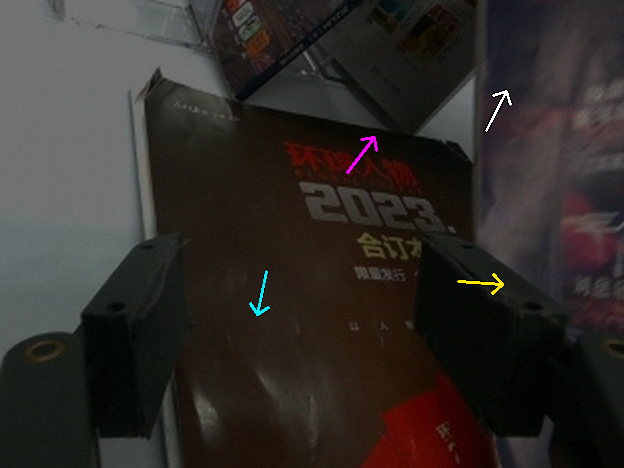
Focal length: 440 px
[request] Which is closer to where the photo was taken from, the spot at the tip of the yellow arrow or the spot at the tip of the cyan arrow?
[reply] The nearer one is the spot at the tip of the yellow arrow.
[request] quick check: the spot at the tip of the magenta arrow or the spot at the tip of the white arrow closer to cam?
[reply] The spot at the tip of the white arrow, by the look of it.
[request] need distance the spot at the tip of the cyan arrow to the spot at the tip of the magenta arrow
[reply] They're about 0.153m apart.
